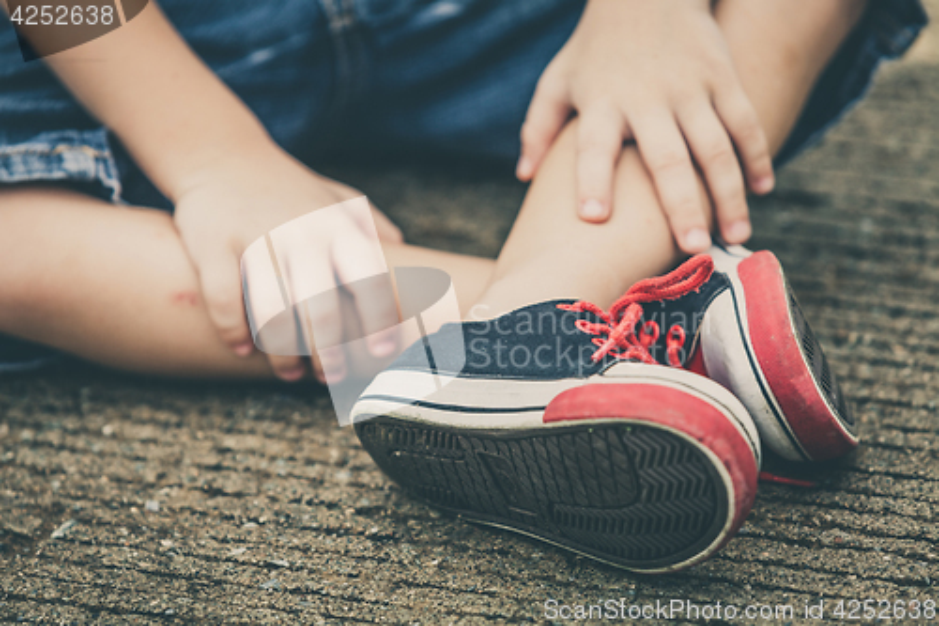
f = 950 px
> Measure the navy blue sneaker at x=573, y=427 for me, longest side.
[A] 17.0cm
[B] 28.4cm
[C] 10.2cm
[D] 6.1cm
A
